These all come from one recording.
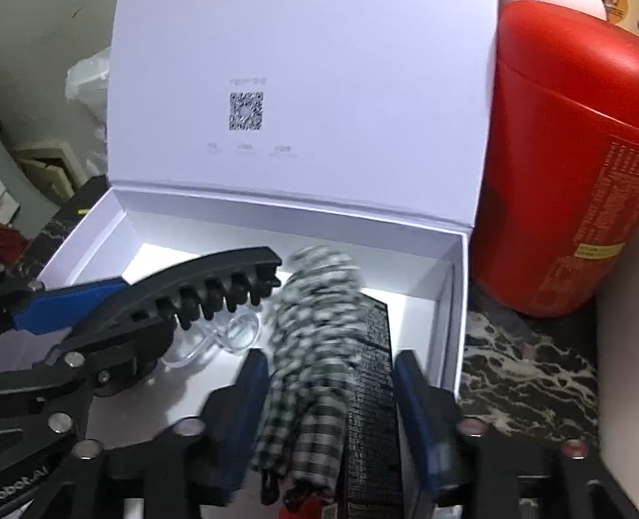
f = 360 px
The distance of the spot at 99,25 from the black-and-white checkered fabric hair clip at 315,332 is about 58 centimetres.
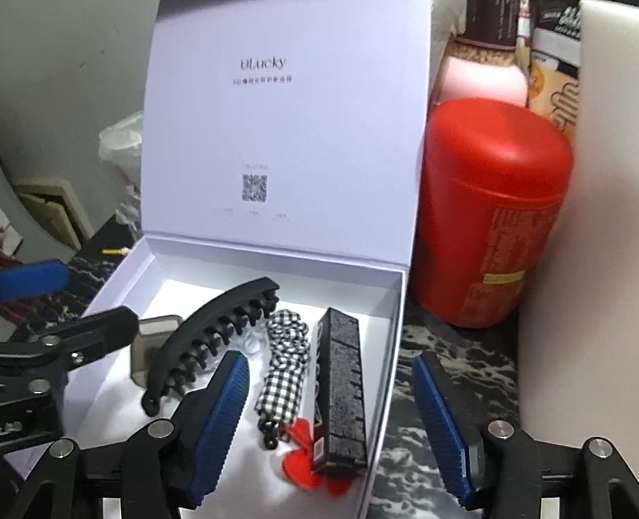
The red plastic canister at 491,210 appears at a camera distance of 18 centimetres.
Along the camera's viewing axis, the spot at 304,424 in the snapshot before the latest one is 11 centimetres out.
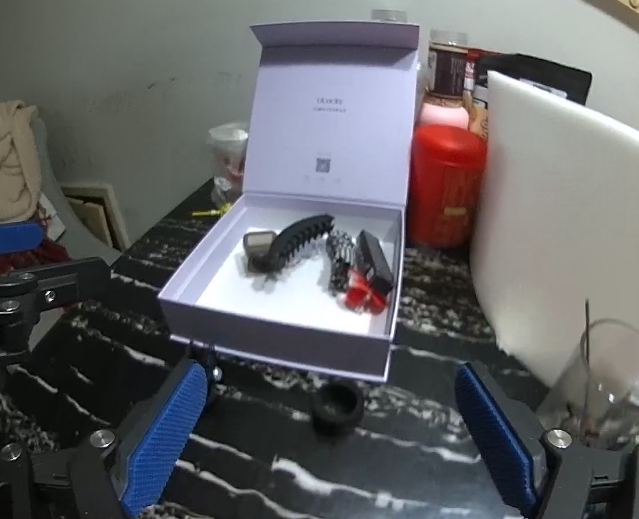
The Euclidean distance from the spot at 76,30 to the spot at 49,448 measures 98 centimetres.
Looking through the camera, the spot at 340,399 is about 29 centimetres away.
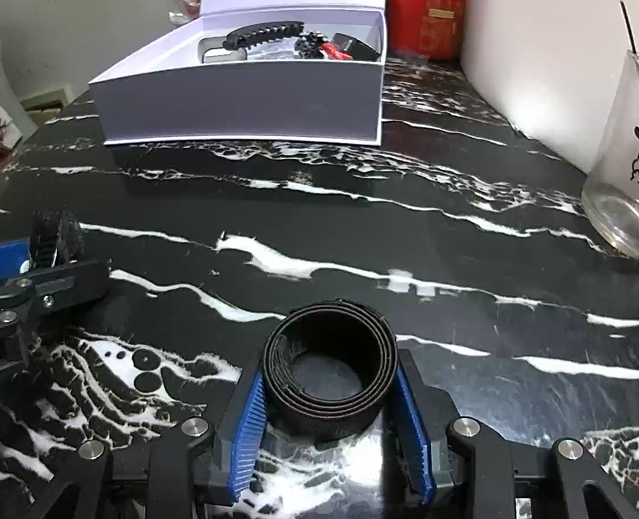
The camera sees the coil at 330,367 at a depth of 13 centimetres.
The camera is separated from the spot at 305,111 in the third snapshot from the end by 22 centimetres.
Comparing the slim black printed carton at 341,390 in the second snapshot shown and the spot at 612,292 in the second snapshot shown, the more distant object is the slim black printed carton at 341,390 in the second snapshot shown.
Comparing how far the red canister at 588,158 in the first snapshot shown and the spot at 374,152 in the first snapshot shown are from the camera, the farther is the spot at 374,152 in the first snapshot shown.
